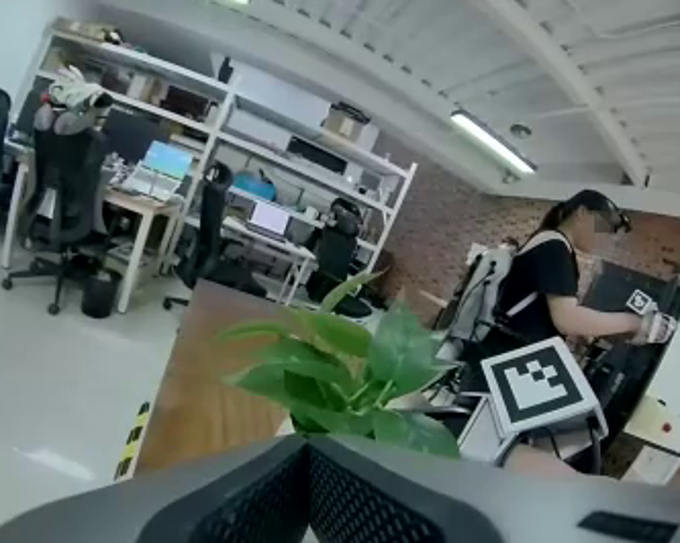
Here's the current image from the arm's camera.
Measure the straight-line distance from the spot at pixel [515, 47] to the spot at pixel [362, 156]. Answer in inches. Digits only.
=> 66.3
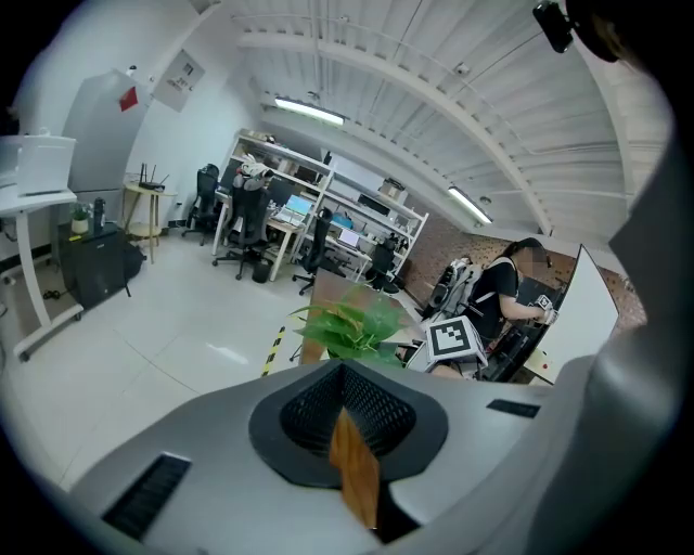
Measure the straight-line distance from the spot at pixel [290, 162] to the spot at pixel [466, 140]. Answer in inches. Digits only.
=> 116.8
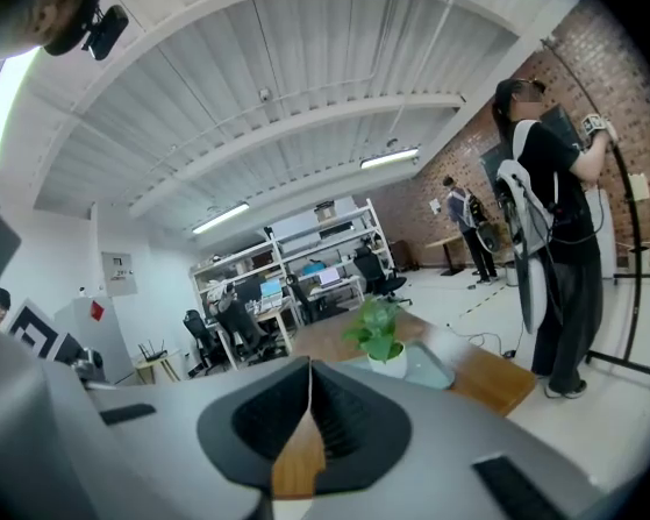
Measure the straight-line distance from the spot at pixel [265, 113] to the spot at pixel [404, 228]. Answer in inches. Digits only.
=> 196.1
